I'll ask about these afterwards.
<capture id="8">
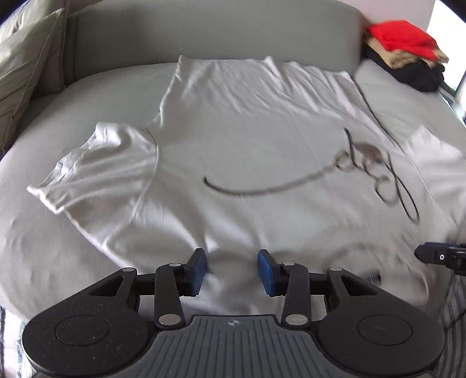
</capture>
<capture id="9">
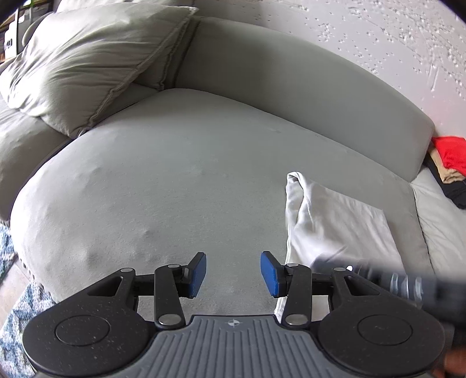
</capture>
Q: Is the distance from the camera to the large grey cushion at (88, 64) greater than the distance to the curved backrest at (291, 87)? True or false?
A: False.
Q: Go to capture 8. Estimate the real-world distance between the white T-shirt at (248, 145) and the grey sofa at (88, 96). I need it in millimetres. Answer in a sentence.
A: It comes to 387 mm.
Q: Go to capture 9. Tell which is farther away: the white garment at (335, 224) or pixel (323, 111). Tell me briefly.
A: Looks like pixel (323, 111).
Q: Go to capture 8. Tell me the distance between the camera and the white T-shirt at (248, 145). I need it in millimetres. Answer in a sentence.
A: That's 255 mm.
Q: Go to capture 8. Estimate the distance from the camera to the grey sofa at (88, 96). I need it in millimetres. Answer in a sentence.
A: It's about 345 mm away.
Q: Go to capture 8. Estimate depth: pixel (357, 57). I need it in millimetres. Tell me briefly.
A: 442 mm from the camera.
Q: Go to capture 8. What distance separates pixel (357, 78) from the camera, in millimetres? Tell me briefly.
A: Roughly 450 mm.
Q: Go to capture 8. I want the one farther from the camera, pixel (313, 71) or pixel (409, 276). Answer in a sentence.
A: Pixel (313, 71) is the farther one.
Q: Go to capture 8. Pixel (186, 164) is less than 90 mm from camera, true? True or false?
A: False.
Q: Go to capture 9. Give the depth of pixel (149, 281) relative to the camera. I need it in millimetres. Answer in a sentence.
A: The camera is 89 mm from pixel (149, 281).
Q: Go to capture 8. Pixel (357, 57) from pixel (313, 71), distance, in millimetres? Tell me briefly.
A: Roughly 187 mm.
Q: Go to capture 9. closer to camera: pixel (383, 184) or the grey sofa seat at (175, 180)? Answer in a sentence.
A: The grey sofa seat at (175, 180) is nearer the lens.
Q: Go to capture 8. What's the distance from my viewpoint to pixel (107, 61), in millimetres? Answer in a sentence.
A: The camera is 441 mm from pixel (107, 61).
